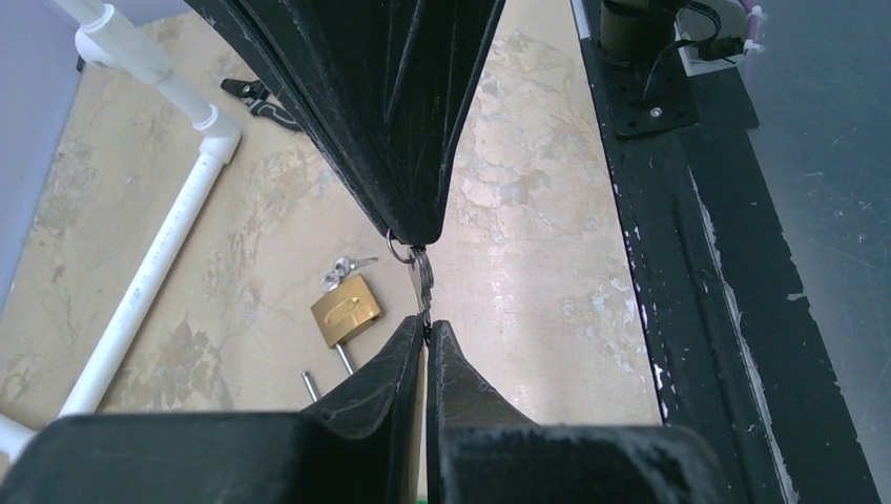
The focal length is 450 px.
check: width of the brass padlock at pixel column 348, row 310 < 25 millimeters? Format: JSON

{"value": false}

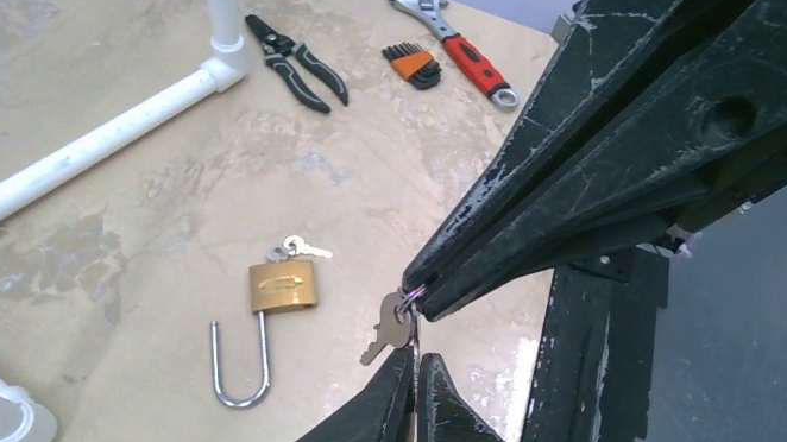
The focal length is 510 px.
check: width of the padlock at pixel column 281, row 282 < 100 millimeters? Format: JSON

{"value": true}

